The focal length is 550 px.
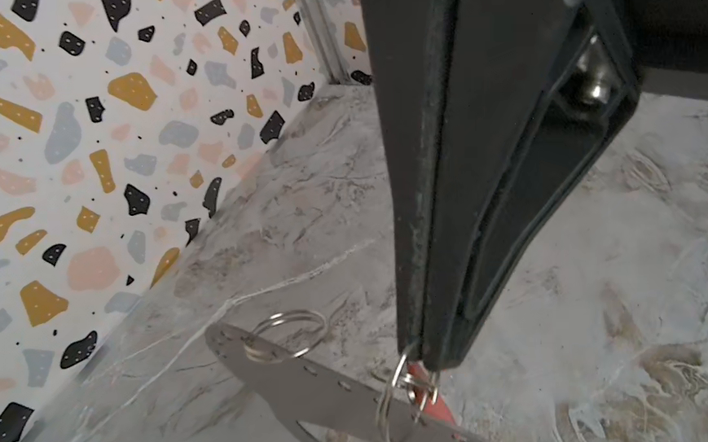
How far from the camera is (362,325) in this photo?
553 mm

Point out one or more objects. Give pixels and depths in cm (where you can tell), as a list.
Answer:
- marble table (704, 268): 46.9 cm
- key (433, 398)
- keyring (389, 420)

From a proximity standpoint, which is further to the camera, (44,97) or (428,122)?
(44,97)

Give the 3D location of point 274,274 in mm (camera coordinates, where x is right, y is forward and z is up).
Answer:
(-91, 646, -58)

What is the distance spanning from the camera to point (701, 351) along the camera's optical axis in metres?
0.42

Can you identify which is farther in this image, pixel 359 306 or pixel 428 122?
pixel 359 306

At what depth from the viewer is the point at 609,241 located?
1.711ft

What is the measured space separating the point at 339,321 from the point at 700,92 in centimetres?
46.7

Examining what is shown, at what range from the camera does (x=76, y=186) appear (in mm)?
643

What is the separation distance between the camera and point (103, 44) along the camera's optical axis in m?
0.64

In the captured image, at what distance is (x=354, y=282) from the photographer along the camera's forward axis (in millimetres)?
595

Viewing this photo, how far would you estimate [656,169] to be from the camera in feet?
1.83

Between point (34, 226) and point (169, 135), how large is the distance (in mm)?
193

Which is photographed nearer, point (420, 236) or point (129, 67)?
point (420, 236)

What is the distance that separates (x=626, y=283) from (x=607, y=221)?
0.239ft

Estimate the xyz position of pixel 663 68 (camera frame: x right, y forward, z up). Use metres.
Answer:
(0.070, 0.119, 0.032)

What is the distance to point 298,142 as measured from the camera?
2.703ft

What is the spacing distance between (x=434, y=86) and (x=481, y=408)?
1.305 ft
